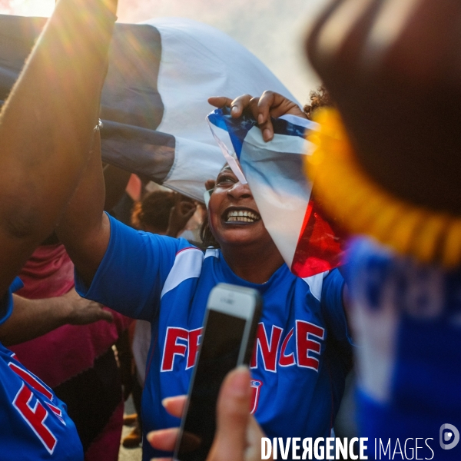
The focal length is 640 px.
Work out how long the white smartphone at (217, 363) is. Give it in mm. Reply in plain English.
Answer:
I'd put the white smartphone at (217, 363) at 113 millimetres.
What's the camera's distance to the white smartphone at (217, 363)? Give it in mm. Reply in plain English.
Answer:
Close to 397 millimetres.
